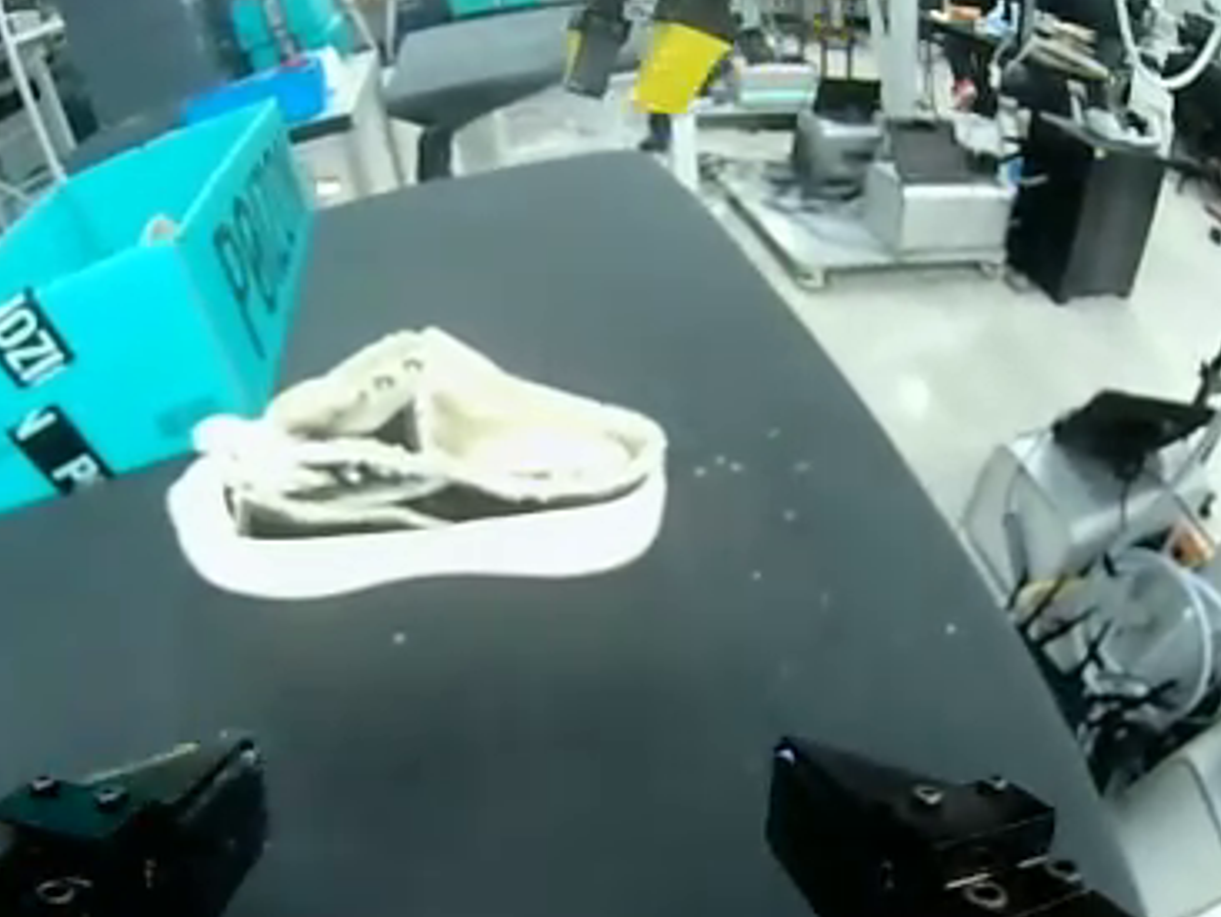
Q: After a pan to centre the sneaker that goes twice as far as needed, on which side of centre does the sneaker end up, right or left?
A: right
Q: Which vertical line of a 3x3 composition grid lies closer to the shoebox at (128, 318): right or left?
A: left
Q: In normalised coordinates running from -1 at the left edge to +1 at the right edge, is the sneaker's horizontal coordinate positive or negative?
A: negative
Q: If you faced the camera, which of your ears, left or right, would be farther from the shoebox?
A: left
